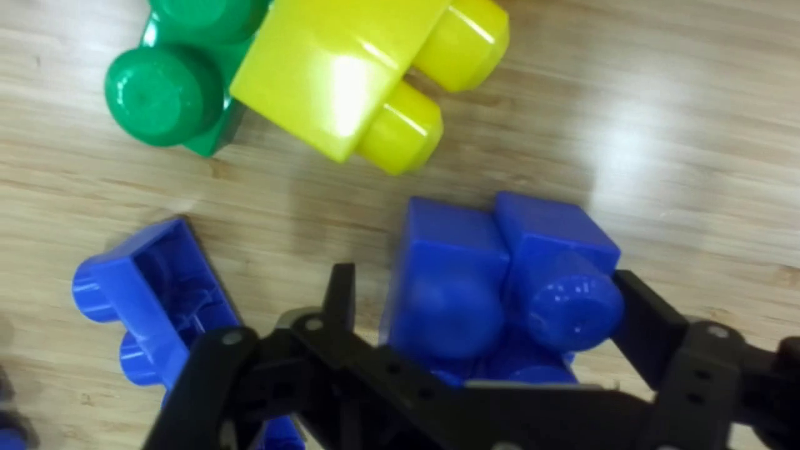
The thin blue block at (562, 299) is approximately 3.3 cm in width.
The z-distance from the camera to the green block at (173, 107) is 12.4 cm.
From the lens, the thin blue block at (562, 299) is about 12.5 cm away.
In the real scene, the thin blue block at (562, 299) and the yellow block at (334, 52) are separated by 9.1 cm, point to point.
